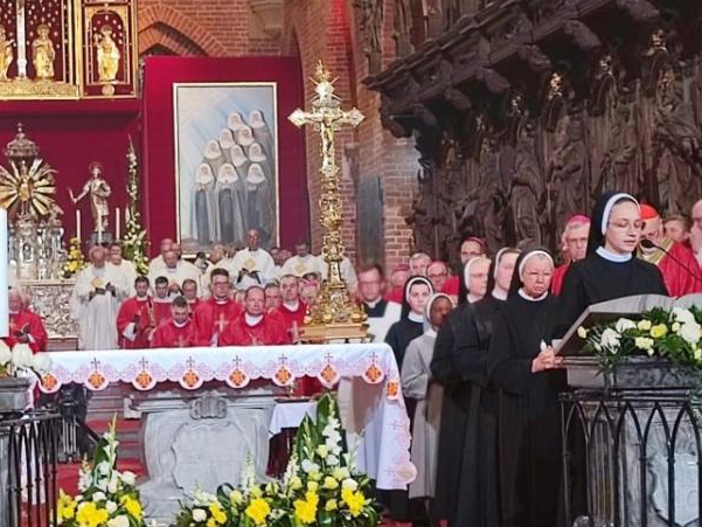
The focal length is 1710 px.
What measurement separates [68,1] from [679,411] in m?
22.3

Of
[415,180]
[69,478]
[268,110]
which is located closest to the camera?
[69,478]

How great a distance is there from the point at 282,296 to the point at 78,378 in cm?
658

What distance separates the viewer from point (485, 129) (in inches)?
666

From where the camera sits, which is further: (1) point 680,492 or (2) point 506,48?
(2) point 506,48

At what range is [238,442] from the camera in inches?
390

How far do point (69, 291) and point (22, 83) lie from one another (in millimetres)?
4697

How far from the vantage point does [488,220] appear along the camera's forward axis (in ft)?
54.1

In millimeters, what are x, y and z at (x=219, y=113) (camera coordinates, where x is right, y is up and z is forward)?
(-1978, 2240, 25656)

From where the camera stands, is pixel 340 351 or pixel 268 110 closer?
pixel 340 351

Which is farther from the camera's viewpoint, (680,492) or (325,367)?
(325,367)

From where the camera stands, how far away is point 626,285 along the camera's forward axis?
7.34 meters

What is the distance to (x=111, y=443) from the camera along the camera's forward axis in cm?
942

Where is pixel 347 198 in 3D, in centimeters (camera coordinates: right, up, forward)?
(-5, 92, 2397)

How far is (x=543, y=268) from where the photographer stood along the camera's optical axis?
8.52 meters

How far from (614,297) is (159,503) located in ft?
11.7

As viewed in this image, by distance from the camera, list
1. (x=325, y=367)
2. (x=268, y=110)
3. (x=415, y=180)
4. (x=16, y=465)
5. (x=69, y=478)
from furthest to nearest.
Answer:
(x=268, y=110), (x=415, y=180), (x=69, y=478), (x=325, y=367), (x=16, y=465)

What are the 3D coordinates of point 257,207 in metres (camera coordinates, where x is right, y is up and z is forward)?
(-1.39, 0.83, 25.48)

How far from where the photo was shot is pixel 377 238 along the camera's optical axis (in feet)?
70.2

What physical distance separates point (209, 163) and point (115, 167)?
9.09ft

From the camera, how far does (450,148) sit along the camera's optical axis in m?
18.3

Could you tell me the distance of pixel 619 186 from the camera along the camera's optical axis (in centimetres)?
1319

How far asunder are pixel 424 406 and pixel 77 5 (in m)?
17.8
